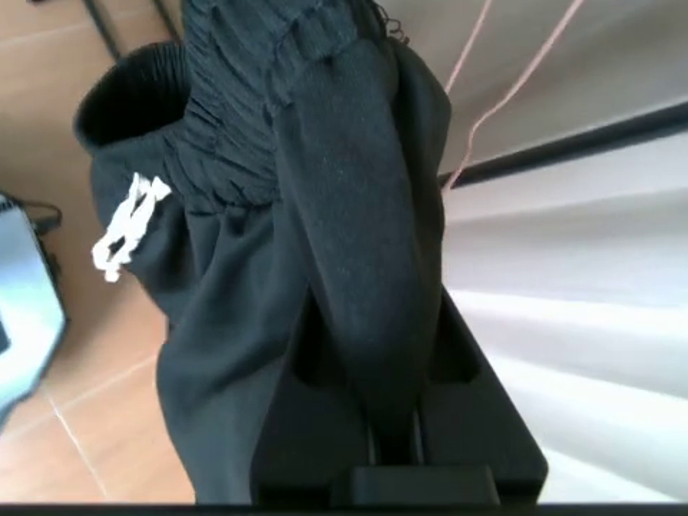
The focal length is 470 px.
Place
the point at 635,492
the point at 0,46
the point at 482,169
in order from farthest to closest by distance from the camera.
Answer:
the point at 0,46 > the point at 635,492 > the point at 482,169

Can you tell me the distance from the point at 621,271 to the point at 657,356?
12.5 centimetres

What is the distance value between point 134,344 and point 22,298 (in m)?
0.363

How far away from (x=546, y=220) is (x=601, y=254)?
0.361ft

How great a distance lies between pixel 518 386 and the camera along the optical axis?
917mm

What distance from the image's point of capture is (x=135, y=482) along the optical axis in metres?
1.150

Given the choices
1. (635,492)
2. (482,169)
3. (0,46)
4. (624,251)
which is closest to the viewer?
(482,169)

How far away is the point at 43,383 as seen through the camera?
106.3 cm

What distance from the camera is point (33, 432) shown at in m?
1.051

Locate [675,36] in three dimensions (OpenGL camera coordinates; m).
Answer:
(0.320, 0.214, -0.449)

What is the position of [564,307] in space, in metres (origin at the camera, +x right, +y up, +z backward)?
(0.341, -0.077, -0.724)

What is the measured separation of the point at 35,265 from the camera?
84.5cm

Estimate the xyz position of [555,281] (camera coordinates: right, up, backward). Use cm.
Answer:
(32.7, -3.6, -72.2)

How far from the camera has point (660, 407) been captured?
0.655m

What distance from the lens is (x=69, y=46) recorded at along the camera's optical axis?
3.610ft

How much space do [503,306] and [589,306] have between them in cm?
17.9

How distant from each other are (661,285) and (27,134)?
4.212 ft

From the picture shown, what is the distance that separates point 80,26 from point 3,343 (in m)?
0.784

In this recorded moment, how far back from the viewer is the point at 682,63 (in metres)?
0.450

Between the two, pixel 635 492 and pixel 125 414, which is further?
pixel 125 414

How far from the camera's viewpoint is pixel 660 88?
0.472 metres

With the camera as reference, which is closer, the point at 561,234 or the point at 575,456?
the point at 561,234

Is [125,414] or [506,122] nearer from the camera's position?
[506,122]
